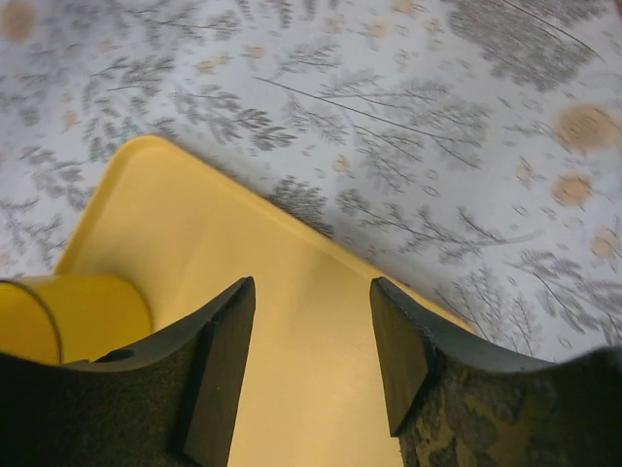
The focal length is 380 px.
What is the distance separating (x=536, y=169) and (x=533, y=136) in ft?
0.069

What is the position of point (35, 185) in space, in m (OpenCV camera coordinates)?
(-0.238, -0.045, 0.321)

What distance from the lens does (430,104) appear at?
25.1 cm

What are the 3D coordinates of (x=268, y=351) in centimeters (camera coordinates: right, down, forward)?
(-3.2, 8.0, 26.8)

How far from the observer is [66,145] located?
0.315 m

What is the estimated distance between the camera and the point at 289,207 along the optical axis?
27.1cm

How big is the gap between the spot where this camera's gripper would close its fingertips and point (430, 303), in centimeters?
11.9

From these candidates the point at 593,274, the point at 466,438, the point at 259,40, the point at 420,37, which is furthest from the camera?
the point at 259,40

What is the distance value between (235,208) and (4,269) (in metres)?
0.222

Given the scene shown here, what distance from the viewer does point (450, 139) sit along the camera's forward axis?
0.248 meters

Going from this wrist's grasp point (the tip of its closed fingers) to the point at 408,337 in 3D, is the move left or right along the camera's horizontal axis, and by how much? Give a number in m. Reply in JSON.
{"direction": "right", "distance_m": 0.024}

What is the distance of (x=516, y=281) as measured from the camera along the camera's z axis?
0.236 meters

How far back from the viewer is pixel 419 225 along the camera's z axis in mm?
250

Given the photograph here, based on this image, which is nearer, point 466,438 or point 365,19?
point 466,438

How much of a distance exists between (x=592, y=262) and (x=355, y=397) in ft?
0.558

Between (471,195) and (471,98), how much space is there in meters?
0.063

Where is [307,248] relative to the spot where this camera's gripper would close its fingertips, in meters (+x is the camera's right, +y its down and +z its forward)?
(-0.004, -0.011, 0.115)

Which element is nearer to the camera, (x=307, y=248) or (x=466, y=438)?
(x=466, y=438)

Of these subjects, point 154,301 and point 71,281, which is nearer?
point 71,281

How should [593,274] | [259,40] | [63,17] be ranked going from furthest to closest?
[63,17]
[259,40]
[593,274]

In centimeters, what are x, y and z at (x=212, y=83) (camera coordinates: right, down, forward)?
(-7.7, -11.7, 28.7)

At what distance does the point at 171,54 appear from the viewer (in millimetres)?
296

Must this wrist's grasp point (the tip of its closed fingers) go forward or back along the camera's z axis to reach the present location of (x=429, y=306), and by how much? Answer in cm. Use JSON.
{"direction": "forward", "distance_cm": 8.9}

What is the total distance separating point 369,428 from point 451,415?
209 millimetres

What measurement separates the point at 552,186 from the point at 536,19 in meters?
0.106

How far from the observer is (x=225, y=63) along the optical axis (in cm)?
28.5

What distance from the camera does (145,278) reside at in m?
0.291
